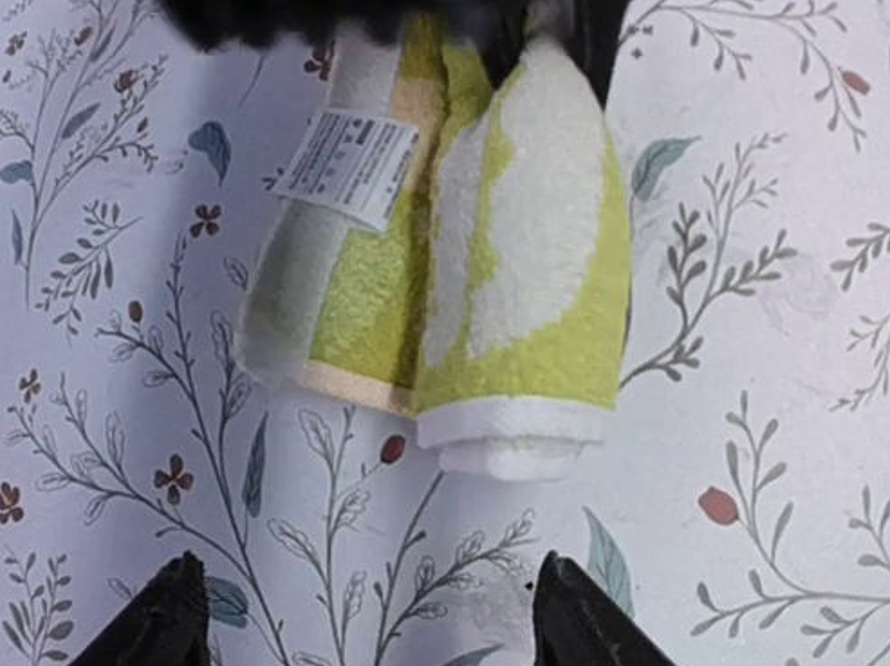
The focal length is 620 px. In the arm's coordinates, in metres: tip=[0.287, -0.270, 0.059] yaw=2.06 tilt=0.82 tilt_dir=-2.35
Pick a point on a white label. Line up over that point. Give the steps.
White label: pixel (349, 165)
Where the gripper would land: (440, 552)
Gap right in the picture ≈ -0.016 m
Gap up in the picture ≈ 0.098 m
Picture right, in the arm's axes = (cos(yaw), sin(yaw)) = (cos(2.06), sin(2.06)) = (-0.470, 0.883)
Picture up, in the arm's axes = (-sin(yaw), cos(yaw)) = (-0.883, -0.470)
Move = gap right × picture right + gap up × picture up = -0.016 × (-0.470, 0.883) + 0.098 × (-0.883, -0.470) = (-0.079, -0.060) m
Target = tip + move = (0.287, -0.270) + (-0.079, -0.060) = (0.208, -0.330) m
Distance to move = √((-0.079)² + (-0.060)²) = 0.099 m
Already lined up (within 0.02 m)? 0.099 ≥ 0.02, so no
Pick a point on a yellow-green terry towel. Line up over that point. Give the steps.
Yellow-green terry towel: pixel (470, 318)
Where the gripper would land: (440, 552)
Gap right in the picture ≈ 0.016 m
Gap up in the picture ≈ 0.048 m
Picture right, in the arm's axes = (cos(yaw), sin(yaw)) = (cos(2.06), sin(2.06)) = (-0.470, 0.883)
Picture up, in the arm's axes = (-sin(yaw), cos(yaw)) = (-0.883, -0.470)
Move = gap right × picture right + gap up × picture up = 0.016 × (-0.470, 0.883) + 0.048 × (-0.883, -0.470) = (-0.050, -0.008) m
Target = tip + move = (0.287, -0.270) + (-0.050, -0.008) = (0.237, -0.278) m
Distance to move = √((-0.050)² + (-0.008)²) = 0.051 m
Already lined up (within 0.02 m)? 0.051 ≥ 0.02, so no
